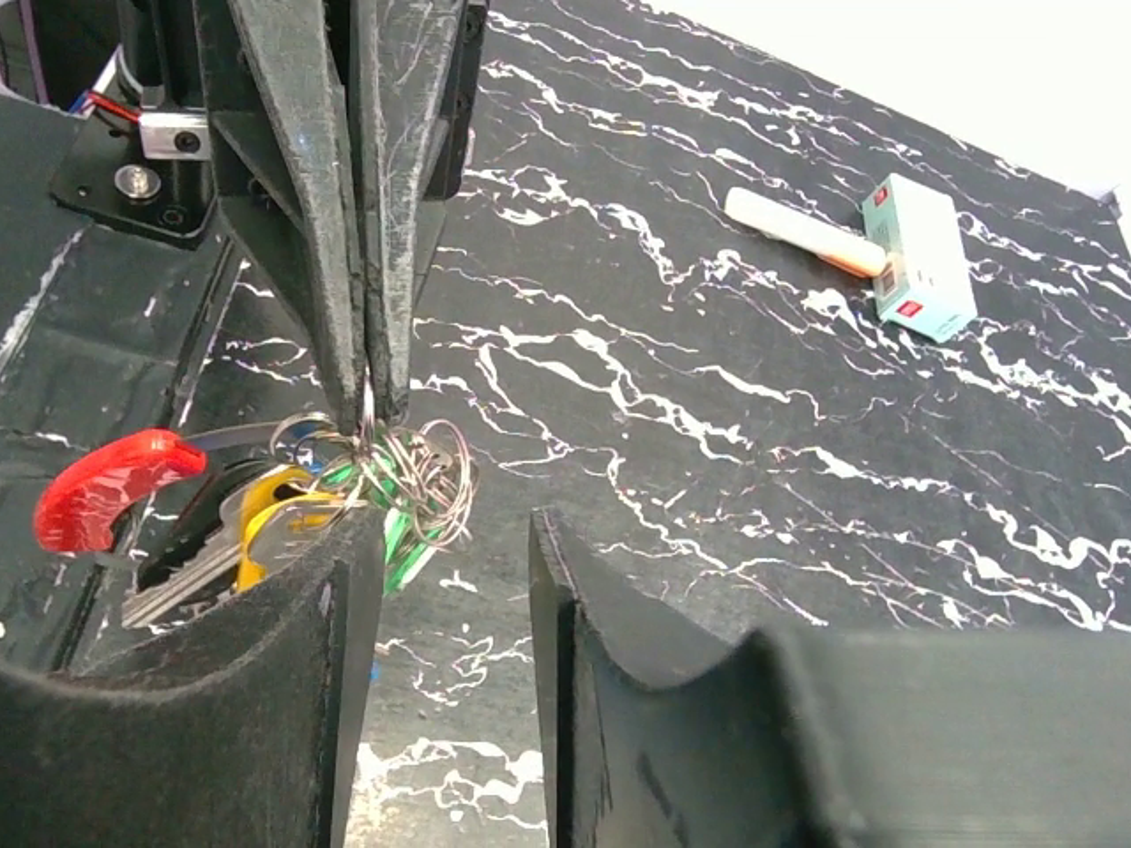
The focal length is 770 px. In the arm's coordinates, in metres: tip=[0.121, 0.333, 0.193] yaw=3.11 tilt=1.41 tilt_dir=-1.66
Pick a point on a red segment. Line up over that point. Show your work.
Red segment: pixel (145, 460)
Spot straight below the gripper: (317, 701)
Gap right in the picture ≈ -0.060 m
Gap up in the picture ≈ 0.016 m
Picture right, in the arm's axes = (cos(yaw), sin(yaw)) = (cos(3.11), sin(3.11)) = (-1.000, 0.032)
Picture up, in the arm's axes = (-sin(yaw), cos(yaw)) = (-0.032, -1.000)
Move = gap right · picture right + gap up · picture up = -0.060 · (-1.000, 0.032) + 0.016 · (-0.032, -1.000) = (0.059, -0.018) m
Goal = tip + move = (0.121, 0.333) + (0.059, -0.018) = (0.180, 0.315) m
Distance to move = √(0.059² + (-0.018)²) = 0.062 m
Lined up before the move (within 0.02 m)? 0.062 ≥ 0.02, so no
